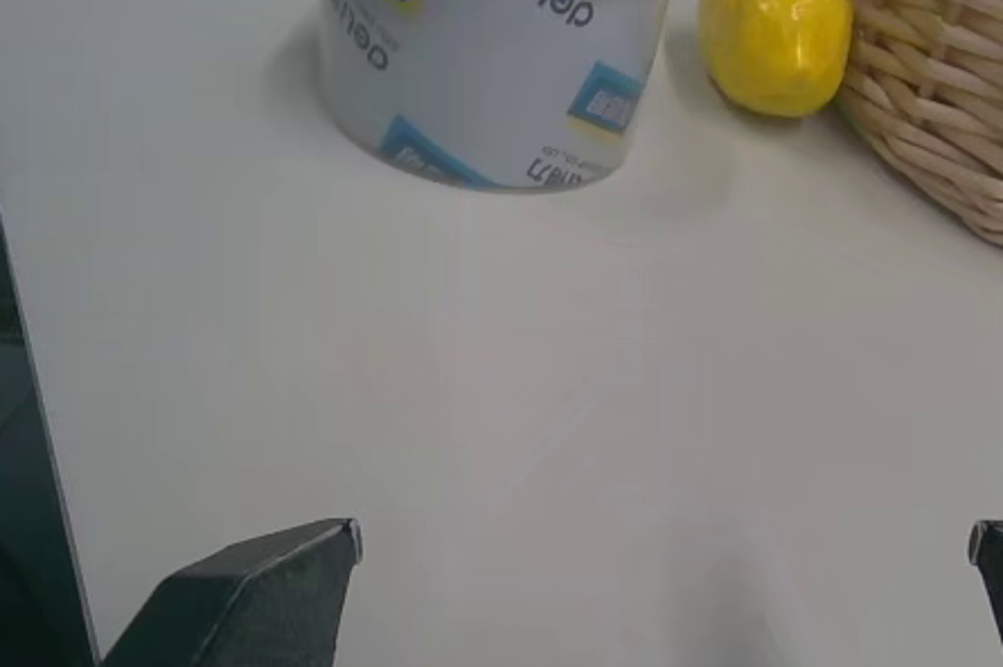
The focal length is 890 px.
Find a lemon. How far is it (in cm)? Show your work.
Pixel: (776, 23)
Edge pixels: (696, 19), (851, 33)
Apparent size = √((851 − 696)² + (33 − 19)²) = 156 px
Real size ≈ 4.9 cm
Depth = focal length × real size / apparent size = 890 × 4.9 / 156 = 28.0 cm
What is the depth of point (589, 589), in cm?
15.5
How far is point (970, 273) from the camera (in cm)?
25.2
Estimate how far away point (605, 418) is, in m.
0.18
